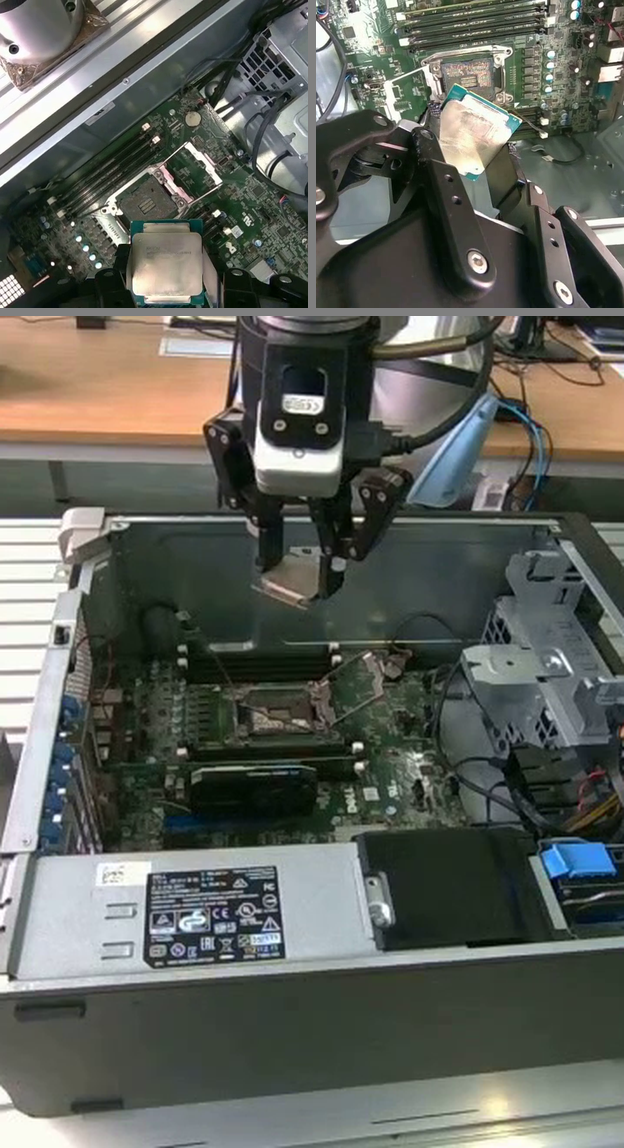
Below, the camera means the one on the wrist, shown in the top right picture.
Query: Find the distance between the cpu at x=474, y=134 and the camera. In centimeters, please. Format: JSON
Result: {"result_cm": 14.5}
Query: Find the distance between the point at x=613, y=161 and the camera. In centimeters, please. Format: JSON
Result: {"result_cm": 26.9}
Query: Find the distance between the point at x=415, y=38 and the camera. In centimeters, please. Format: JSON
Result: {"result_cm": 26.5}
